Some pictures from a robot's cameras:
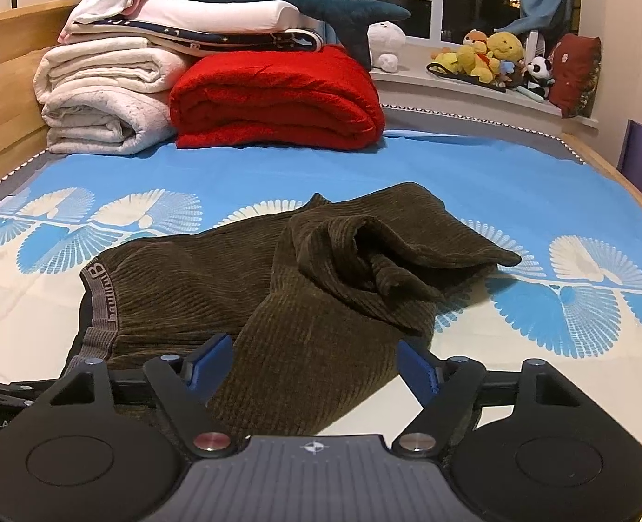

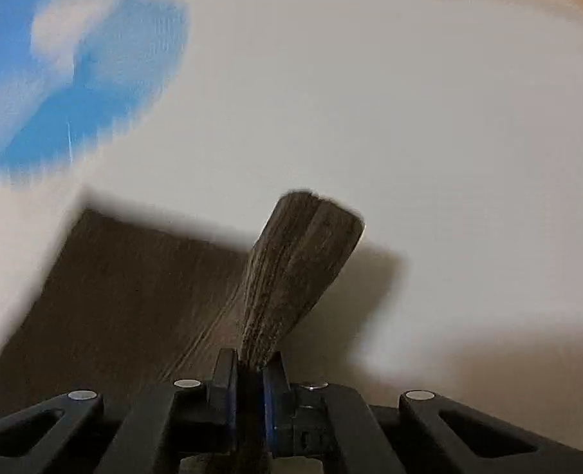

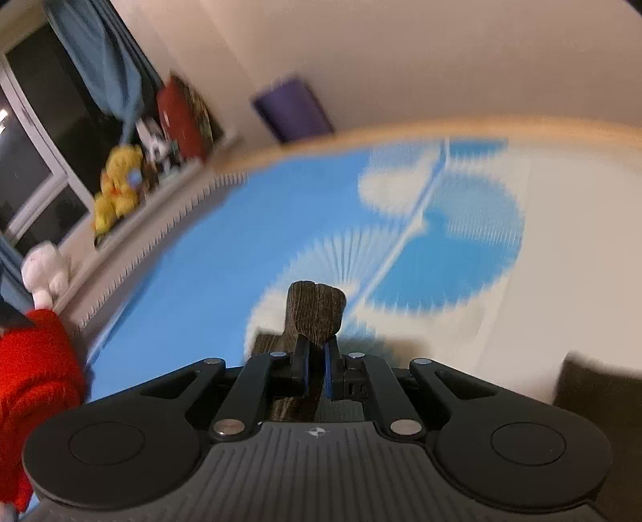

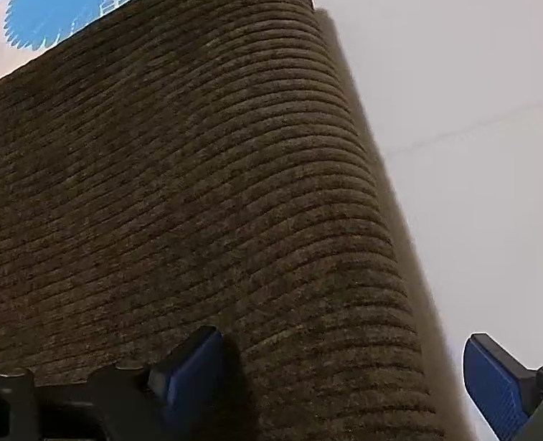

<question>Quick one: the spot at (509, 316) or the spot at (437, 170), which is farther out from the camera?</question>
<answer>spot at (437, 170)</answer>
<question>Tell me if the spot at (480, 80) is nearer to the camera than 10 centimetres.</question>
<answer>No</answer>
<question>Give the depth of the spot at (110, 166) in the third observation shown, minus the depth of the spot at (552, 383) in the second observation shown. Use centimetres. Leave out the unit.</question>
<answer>88.1</answer>
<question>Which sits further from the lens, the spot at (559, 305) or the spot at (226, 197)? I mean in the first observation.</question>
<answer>spot at (226, 197)</answer>
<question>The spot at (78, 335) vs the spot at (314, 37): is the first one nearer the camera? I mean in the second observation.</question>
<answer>Yes</answer>
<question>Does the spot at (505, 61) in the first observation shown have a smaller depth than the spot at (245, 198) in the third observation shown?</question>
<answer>No</answer>
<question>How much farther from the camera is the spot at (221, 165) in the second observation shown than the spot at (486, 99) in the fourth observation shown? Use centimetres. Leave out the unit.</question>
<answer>6.0</answer>
